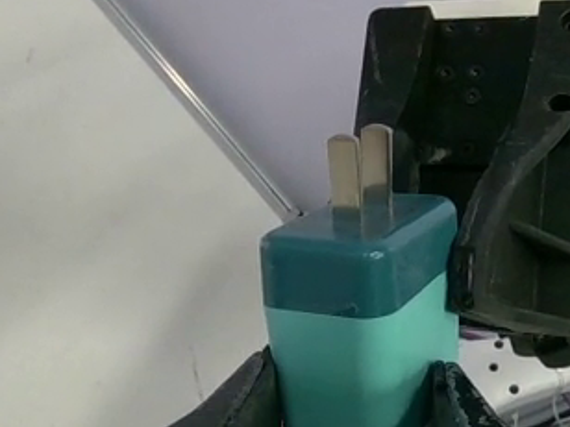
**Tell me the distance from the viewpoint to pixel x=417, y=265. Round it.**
~13 centimeters

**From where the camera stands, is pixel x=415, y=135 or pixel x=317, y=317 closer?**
Pixel x=317, y=317

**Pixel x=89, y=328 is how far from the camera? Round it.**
~52 centimeters

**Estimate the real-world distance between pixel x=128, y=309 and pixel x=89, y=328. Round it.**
~4 centimeters

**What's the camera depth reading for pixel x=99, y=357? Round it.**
~52 centimeters

